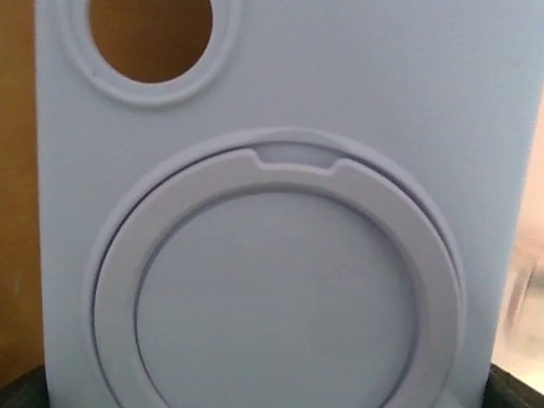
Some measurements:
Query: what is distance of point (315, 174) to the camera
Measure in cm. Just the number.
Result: 6.6
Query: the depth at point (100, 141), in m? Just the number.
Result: 0.066
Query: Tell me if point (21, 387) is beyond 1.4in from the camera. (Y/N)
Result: Y
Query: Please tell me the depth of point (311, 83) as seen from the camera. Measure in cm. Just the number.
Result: 6.5
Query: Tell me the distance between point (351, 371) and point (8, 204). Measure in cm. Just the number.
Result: 6.8
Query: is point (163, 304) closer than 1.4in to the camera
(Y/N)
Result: N
